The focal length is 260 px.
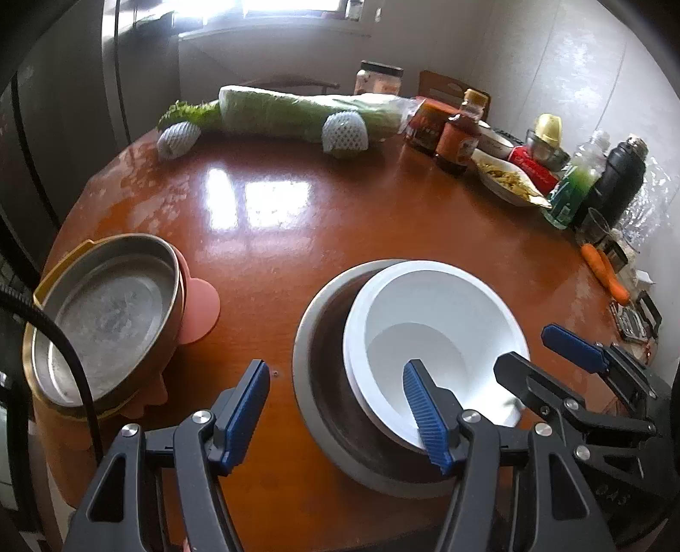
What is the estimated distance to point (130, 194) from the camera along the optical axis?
0.823 ft

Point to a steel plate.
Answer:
[105, 314]

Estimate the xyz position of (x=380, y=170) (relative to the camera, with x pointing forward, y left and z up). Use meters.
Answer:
(0.346, -0.057, 0.148)

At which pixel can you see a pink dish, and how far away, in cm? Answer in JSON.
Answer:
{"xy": [200, 309], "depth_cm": 14.6}

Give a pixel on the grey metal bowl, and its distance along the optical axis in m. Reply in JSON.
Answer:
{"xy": [324, 382], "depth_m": 0.120}

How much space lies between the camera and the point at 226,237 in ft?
0.73

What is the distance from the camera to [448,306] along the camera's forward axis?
160 mm

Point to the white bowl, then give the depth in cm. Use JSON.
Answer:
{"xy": [432, 335], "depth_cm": 16.9}

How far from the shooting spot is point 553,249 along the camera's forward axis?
326 millimetres

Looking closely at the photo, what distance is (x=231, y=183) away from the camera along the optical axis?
279mm

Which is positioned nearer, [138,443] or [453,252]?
[138,443]

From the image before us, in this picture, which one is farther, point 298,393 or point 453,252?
point 453,252

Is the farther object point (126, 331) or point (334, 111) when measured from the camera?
point (334, 111)

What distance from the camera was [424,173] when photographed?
369 millimetres

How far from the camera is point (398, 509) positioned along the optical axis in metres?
0.11

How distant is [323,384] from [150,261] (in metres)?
0.15

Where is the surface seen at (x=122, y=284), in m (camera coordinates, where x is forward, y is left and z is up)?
(0.150, 0.164, -0.002)

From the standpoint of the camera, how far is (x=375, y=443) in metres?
0.10

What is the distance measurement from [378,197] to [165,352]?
0.27 metres

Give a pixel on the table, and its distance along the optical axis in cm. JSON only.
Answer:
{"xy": [341, 219], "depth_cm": 26.1}

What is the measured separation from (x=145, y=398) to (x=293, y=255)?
15.9 centimetres

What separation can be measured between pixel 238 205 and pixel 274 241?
6.9 cm
